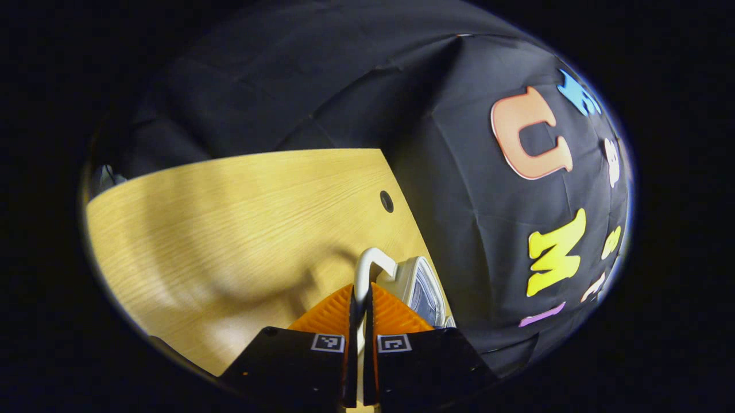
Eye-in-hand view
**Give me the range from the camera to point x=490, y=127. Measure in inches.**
13.9 in.

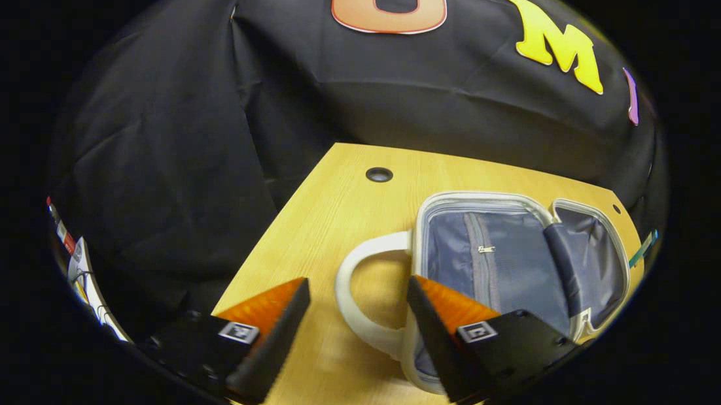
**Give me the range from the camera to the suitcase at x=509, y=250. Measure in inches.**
7.7 in.

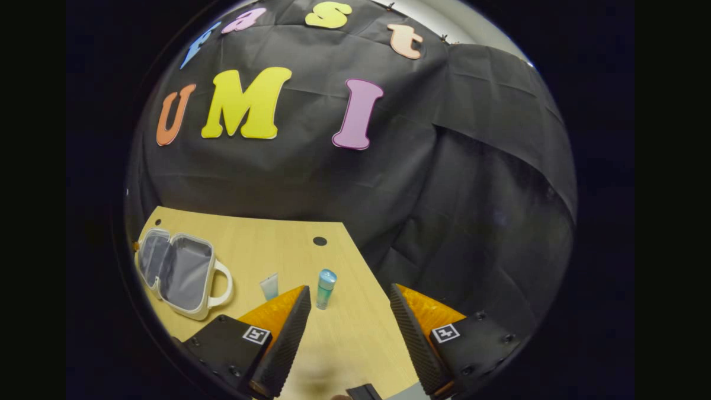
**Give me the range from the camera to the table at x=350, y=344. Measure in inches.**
13.4 in.

